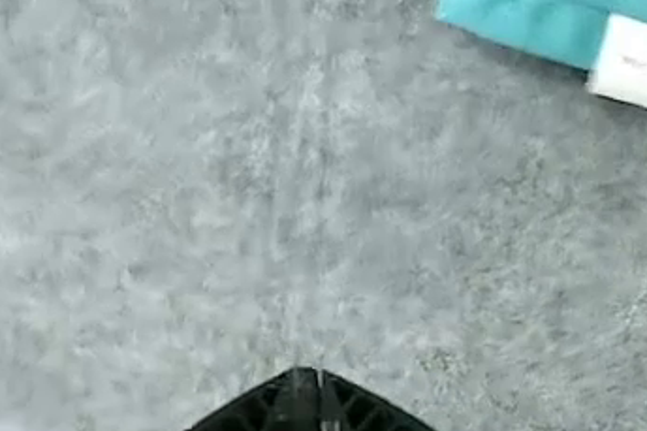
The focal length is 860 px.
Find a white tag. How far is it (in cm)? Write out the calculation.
Location: (632, 63)
Endpoints: (620, 101), (645, 24)
Size in pixels = √((645 - 620)² + (101 - 24)²) = 81 px
Real size ≈ 1.6 cm
Depth = focal length × real size / size in pixels = 860 × 1.6 / 81 = 17.0 cm
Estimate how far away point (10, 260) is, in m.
0.210
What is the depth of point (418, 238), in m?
0.204
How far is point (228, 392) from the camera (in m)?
0.220
